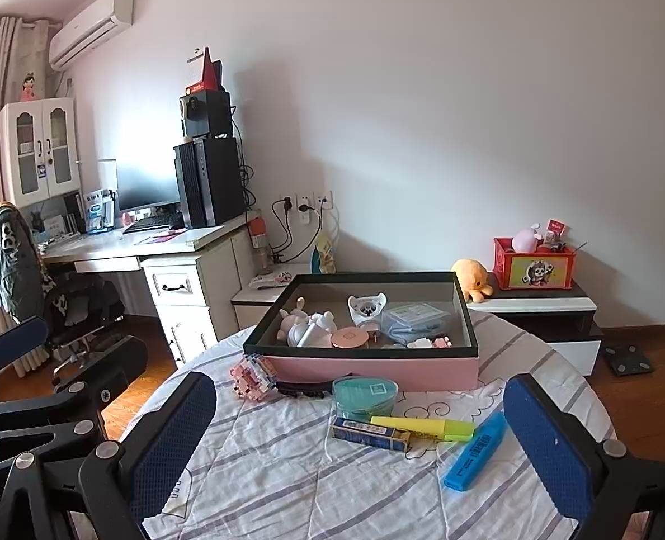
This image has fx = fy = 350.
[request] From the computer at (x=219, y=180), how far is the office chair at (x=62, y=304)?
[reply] 107.4 cm.
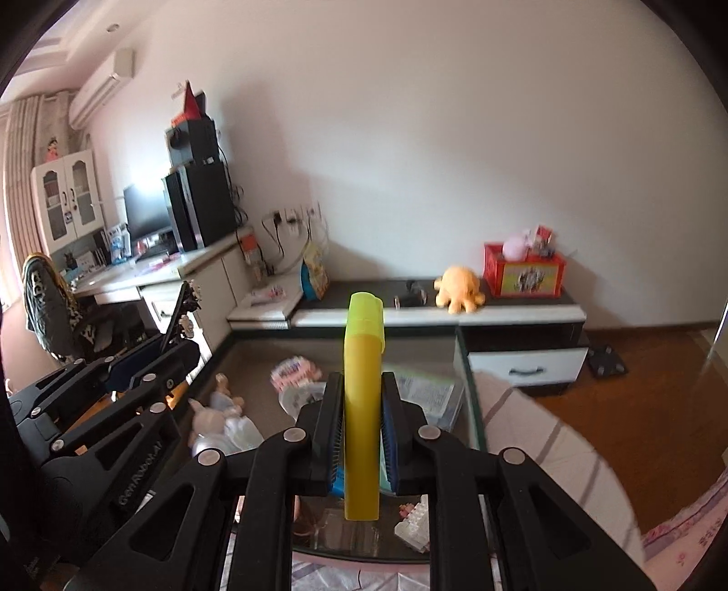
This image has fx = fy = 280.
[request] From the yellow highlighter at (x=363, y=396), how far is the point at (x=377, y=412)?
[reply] 0.8 cm.
